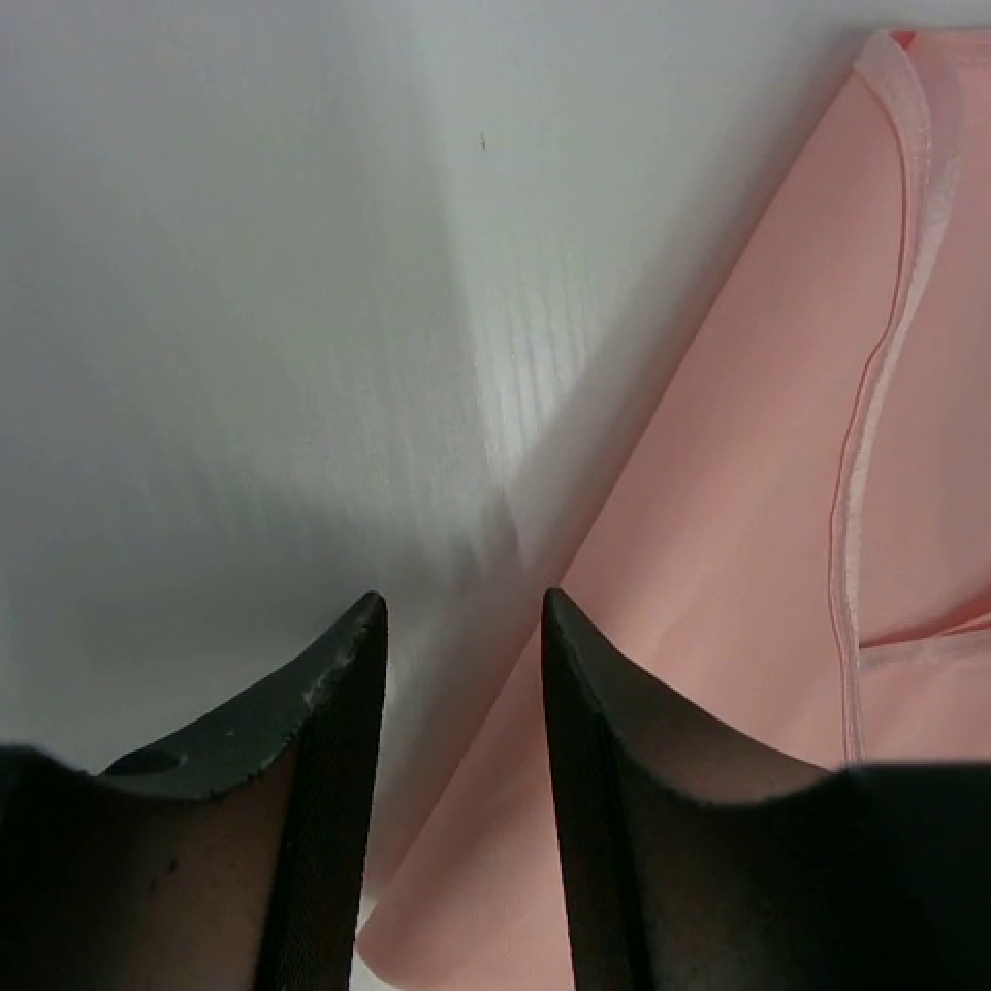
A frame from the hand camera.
lateral correction for the pink cloth at x=849, y=541 = Right
approach-axis distance from the gripper tips to the pink cloth at x=849, y=541 = 4.6 centimetres
